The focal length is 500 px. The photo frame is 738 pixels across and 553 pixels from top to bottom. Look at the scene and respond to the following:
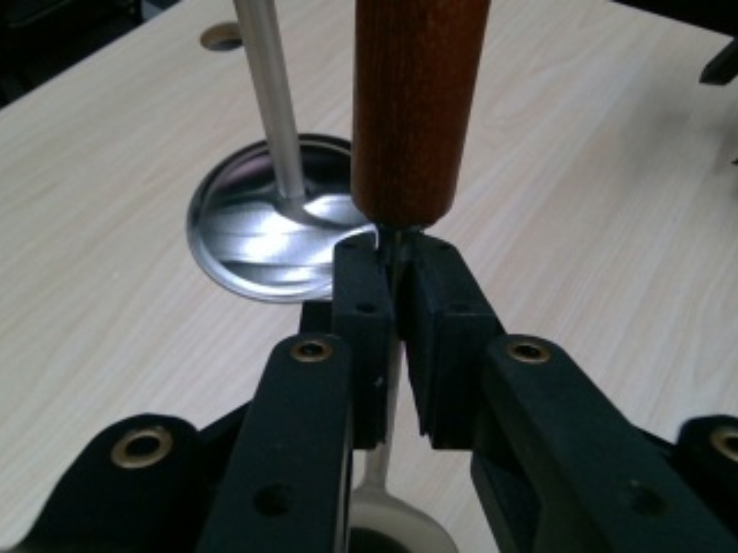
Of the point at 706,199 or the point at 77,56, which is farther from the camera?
the point at 77,56

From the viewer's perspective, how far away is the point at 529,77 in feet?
1.369

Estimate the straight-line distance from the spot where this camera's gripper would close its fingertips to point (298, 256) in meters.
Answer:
0.212

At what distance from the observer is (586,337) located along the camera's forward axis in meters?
0.290

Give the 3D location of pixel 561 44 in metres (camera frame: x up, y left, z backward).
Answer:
(0.204, -0.169, -0.442)

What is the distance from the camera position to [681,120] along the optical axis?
38.6 cm

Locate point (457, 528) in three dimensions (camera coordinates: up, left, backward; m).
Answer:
(-0.120, -0.042, -0.237)

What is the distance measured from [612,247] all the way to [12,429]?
0.367 meters

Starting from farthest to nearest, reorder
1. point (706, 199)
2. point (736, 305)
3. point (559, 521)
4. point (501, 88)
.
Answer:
point (501, 88) > point (706, 199) > point (736, 305) > point (559, 521)

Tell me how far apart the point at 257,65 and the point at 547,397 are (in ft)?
0.768

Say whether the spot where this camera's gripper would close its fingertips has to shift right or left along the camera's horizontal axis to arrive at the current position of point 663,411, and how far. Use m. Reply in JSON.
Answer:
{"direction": "right", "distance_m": 0.148}

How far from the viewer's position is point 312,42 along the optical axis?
1.486 ft

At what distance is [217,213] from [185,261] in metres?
0.040

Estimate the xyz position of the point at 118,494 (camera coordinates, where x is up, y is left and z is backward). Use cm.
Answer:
(-2.3, 2.7, -5.3)

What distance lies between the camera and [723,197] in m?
0.344

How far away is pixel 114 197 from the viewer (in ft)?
1.163

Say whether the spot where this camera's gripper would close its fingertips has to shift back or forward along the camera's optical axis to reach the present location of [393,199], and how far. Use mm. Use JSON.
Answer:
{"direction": "back", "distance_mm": 23}

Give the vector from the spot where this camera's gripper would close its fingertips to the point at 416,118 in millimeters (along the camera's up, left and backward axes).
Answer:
(27, 0, 33)

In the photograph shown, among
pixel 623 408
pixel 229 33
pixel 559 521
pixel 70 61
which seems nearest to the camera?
pixel 559 521

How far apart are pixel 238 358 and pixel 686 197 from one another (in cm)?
31.3

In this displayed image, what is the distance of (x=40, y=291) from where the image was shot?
1.022 feet

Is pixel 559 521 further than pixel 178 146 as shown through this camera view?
No

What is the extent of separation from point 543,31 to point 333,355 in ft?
1.559

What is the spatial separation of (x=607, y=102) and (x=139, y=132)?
372mm

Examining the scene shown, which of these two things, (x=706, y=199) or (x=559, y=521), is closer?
(x=559, y=521)

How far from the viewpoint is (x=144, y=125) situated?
396mm

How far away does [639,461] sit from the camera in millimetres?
55
